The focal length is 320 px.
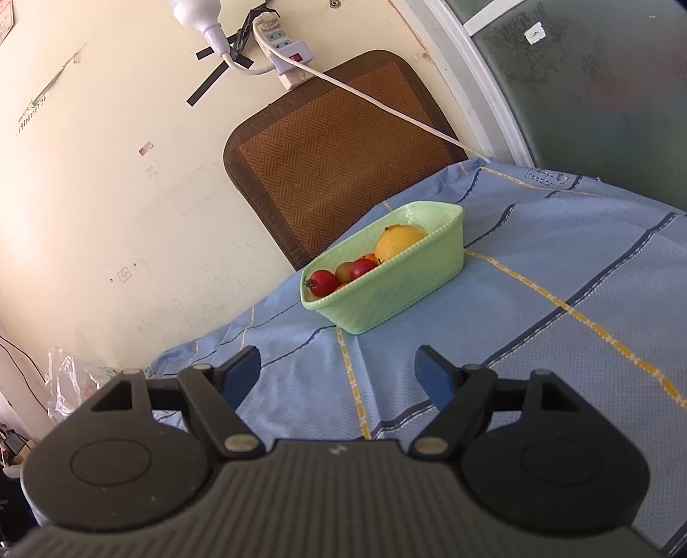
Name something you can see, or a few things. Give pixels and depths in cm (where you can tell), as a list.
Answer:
- green basket [399, 292]: 27.8 cm
- yellow fruit [399, 243]

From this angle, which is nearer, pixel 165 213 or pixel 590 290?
pixel 590 290

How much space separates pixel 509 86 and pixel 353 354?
46.5 centimetres

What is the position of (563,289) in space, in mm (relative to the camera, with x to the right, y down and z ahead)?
(160, 9, 184)

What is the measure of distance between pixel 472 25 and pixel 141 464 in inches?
22.67

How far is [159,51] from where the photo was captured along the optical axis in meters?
0.444

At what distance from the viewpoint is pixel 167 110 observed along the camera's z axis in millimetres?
486

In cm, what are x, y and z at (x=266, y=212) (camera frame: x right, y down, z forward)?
(-12.1, -11.1, 54.4)

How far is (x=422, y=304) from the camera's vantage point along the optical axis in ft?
0.914

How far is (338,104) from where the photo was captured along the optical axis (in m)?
0.493

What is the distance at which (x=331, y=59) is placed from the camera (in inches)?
19.19

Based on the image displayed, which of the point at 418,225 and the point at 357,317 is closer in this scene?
the point at 357,317

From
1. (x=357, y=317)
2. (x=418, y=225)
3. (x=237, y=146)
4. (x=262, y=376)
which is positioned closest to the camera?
(x=357, y=317)

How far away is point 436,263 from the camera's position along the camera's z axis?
0.894 ft

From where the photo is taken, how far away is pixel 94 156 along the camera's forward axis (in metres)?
0.489

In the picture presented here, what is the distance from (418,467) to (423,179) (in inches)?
22.14

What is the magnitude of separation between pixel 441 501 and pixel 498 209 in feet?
1.232

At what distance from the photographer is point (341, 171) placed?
534 mm
